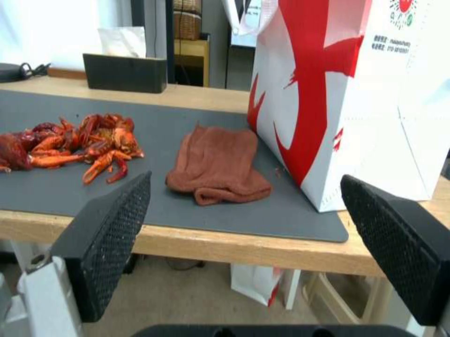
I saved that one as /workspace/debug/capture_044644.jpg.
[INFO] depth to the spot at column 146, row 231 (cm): 26
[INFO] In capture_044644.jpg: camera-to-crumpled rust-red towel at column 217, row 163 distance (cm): 34
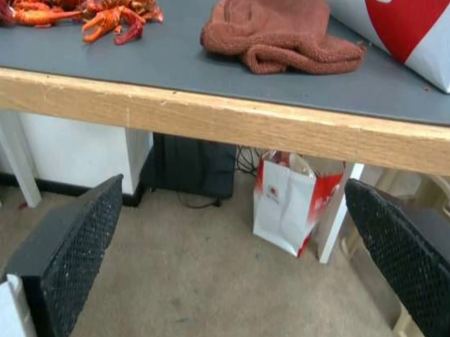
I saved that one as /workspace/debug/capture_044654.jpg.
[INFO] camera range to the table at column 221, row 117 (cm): 20
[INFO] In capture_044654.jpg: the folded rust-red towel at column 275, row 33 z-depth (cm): 23
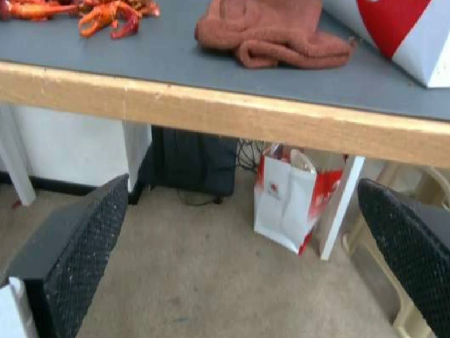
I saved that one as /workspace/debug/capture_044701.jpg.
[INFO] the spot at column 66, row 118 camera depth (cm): 103
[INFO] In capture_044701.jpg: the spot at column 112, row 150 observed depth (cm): 108
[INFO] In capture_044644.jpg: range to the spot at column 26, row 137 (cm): 35
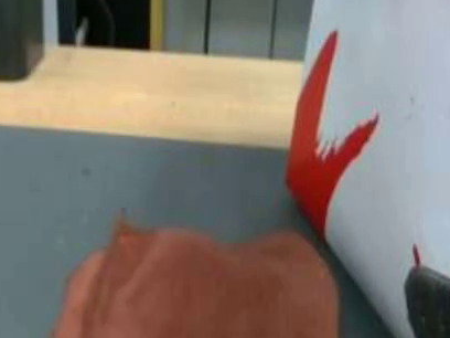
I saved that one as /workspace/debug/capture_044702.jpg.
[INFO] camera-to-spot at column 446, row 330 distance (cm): 12
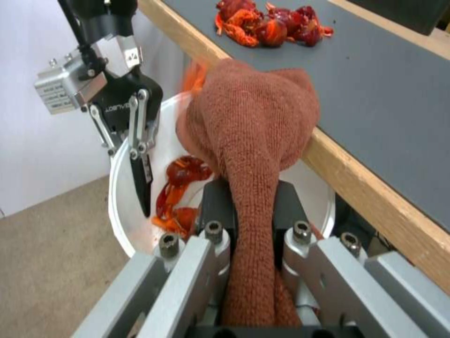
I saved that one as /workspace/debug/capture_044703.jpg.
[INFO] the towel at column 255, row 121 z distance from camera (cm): 12
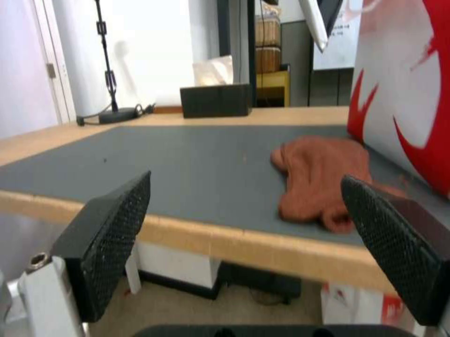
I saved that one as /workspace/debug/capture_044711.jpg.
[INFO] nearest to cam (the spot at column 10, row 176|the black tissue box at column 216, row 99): spot at column 10, row 176
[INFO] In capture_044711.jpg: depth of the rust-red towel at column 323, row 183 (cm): 24
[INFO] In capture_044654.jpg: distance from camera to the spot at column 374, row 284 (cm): 100
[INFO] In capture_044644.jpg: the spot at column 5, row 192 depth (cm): 29
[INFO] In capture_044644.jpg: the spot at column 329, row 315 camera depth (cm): 105
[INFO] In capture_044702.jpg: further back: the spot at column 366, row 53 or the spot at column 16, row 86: spot at column 16, row 86
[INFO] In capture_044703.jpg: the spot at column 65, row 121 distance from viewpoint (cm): 83
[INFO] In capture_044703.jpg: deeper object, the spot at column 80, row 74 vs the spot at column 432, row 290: spot at column 80, row 74
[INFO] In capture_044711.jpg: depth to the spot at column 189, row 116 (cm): 79
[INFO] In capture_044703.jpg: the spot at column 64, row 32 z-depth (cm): 72
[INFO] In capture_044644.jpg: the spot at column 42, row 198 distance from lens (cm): 28
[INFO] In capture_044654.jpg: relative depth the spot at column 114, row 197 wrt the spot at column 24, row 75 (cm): -9
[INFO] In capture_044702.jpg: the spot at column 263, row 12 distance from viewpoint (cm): 280
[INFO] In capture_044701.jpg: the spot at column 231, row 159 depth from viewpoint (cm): 126
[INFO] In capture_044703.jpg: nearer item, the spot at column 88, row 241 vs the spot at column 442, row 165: spot at column 442, row 165
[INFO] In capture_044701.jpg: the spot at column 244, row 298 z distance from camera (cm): 94
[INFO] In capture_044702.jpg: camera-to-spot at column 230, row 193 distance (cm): 40
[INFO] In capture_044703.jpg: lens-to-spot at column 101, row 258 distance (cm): 82
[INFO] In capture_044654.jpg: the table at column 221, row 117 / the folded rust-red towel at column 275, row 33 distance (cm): 8
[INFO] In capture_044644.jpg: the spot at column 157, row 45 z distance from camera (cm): 122
